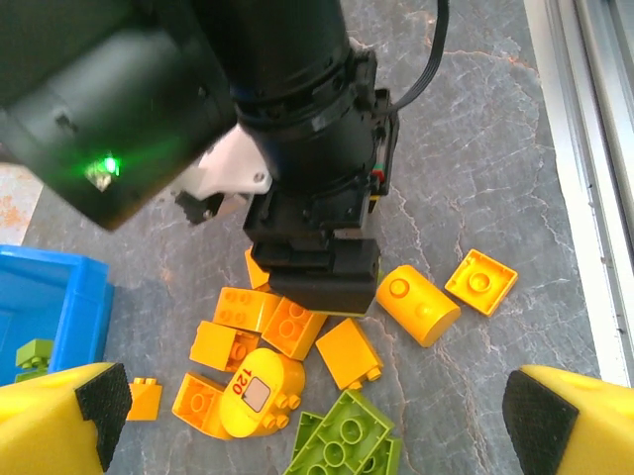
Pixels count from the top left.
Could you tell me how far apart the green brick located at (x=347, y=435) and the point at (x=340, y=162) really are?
About 6.0 inches
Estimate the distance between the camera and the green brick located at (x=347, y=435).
About 8.6 inches
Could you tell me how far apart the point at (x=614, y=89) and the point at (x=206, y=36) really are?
About 10.8 inches
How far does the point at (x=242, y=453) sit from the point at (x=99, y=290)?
About 9.2 inches
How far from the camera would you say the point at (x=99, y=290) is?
About 16.1 inches
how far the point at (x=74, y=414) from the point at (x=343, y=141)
About 5.3 inches
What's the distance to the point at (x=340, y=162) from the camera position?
About 7.0 inches
